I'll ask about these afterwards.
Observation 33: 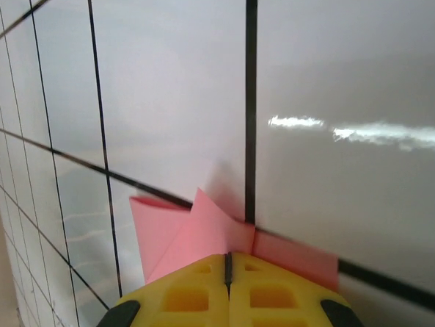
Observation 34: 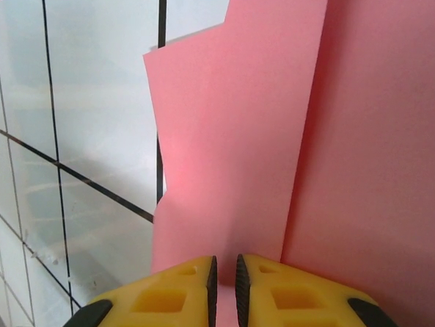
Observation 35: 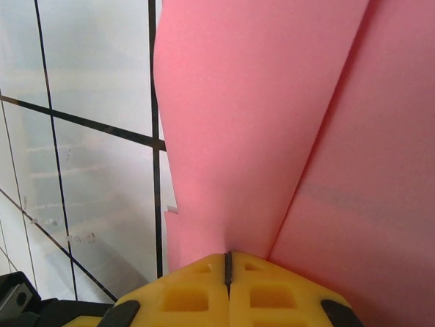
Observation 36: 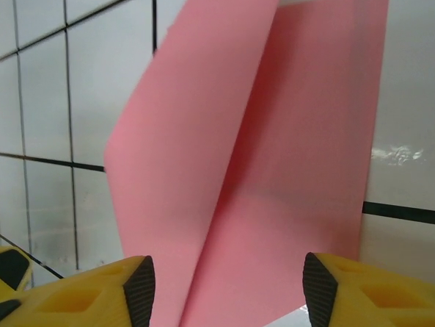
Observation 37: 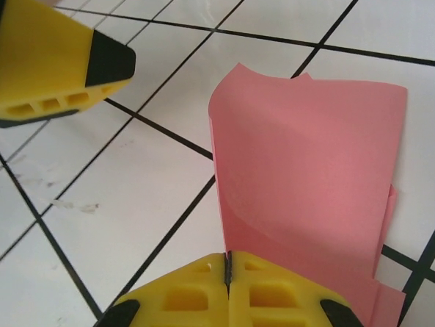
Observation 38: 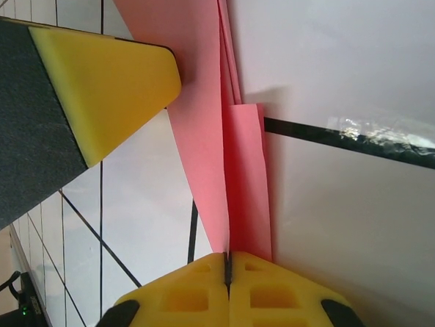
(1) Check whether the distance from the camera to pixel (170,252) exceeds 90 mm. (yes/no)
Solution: Yes
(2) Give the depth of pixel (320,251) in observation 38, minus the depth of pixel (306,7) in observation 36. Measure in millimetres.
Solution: -25 mm
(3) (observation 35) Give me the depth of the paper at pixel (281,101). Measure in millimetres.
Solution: Around 70 mm
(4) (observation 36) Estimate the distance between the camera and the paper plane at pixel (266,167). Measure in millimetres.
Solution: Around 115 mm
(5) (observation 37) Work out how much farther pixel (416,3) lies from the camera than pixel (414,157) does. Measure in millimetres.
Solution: Around 48 mm
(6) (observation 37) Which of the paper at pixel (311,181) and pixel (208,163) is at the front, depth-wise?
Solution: The paper at pixel (311,181)
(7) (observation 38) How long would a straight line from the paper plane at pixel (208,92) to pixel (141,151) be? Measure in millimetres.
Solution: Around 62 mm
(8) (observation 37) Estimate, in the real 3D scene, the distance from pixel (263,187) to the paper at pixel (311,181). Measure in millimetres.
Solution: Around 23 mm
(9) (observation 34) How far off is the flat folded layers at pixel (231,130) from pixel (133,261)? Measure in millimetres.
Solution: Around 92 mm
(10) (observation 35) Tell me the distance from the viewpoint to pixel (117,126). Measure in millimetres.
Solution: Around 126 mm
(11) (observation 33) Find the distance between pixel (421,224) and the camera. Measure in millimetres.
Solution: Around 55 mm
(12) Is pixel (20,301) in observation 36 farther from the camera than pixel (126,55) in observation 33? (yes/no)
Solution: No
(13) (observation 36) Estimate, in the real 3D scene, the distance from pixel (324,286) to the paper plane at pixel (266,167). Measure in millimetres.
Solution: Around 52 mm
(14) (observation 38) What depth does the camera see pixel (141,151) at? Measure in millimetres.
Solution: Around 145 mm
